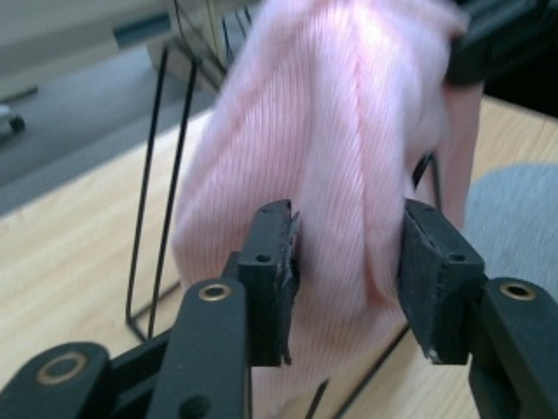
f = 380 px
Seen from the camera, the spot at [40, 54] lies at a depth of 1160 millimeters.
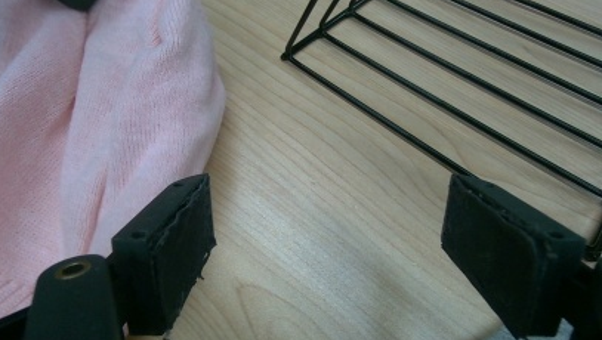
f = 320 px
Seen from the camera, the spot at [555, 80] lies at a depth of 192 millimeters.
